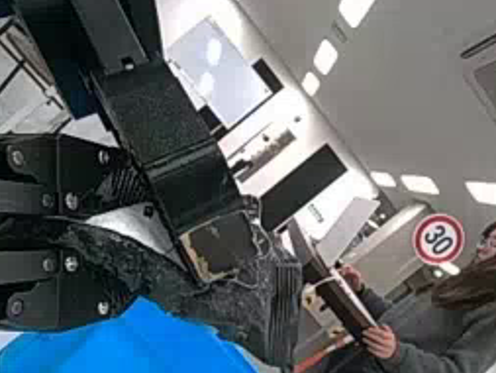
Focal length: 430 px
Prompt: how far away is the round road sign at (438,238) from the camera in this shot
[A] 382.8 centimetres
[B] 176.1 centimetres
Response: [A]

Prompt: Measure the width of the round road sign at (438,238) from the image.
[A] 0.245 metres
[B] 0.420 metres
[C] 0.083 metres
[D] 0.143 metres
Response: [B]

